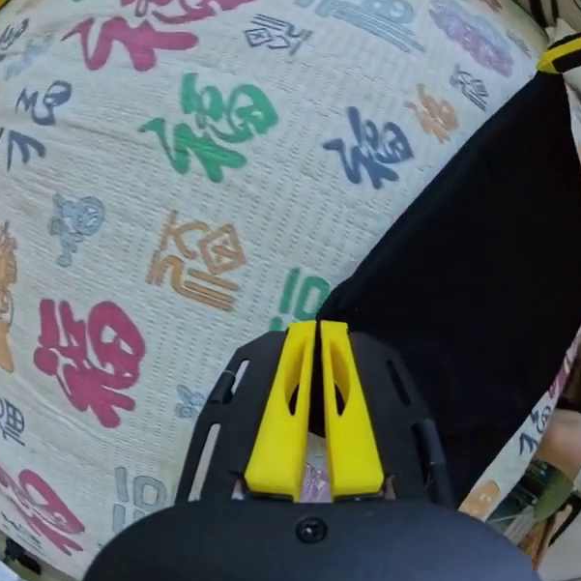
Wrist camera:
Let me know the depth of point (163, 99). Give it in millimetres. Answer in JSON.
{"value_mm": 183}

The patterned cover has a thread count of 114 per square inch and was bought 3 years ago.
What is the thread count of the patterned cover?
114 per square inch

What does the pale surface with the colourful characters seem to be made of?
Fabric

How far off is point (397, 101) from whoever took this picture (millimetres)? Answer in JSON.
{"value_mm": 215}

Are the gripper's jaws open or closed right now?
The gripper is almost completely closed.

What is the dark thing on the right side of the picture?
A piece of black cloth

